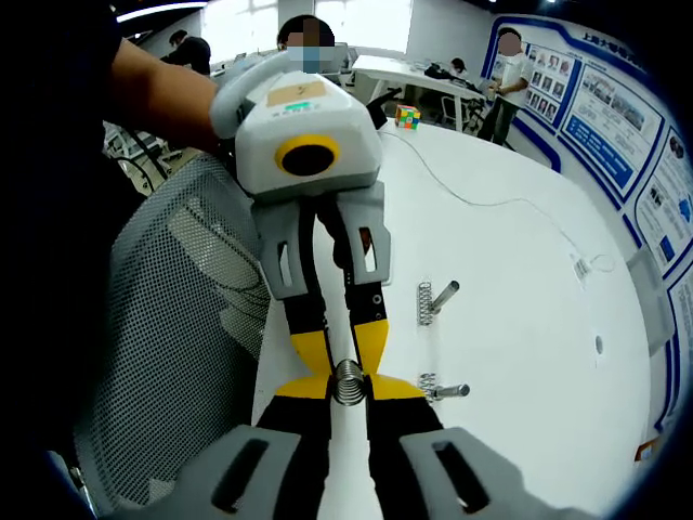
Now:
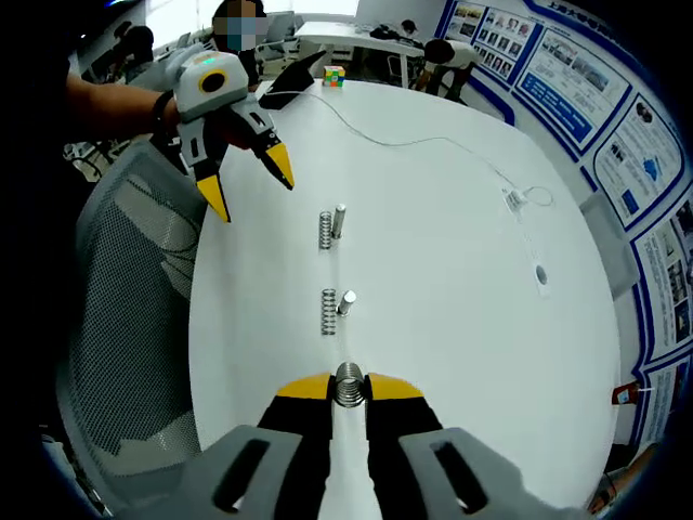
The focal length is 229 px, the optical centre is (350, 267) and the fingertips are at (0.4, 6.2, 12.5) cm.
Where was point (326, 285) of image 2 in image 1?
[425, 368]
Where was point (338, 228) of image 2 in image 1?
[441, 303]
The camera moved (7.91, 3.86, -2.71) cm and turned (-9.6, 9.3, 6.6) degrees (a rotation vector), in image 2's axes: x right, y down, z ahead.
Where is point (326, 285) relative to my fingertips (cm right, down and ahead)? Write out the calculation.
In image 1: (425, 368)
Lens distortion: too large to triangulate
Estimated depth ≈ 27.0 cm
Right of the camera = (x − centre x) × depth ÷ focal length = (326 − 350) × 27.0 ÷ 229 = -2.8 cm
Down from the camera = (y − centre y) × depth ÷ focal length = (285 − 267) × 27.0 ÷ 229 = 2.1 cm
Offset = (right, down, depth) − fingertips = (-2.8, 2.1, 27.0) − (0.4, 6.2, 12.5) = (-3.2, -4.1, 14.5) cm
Between the fingers? no
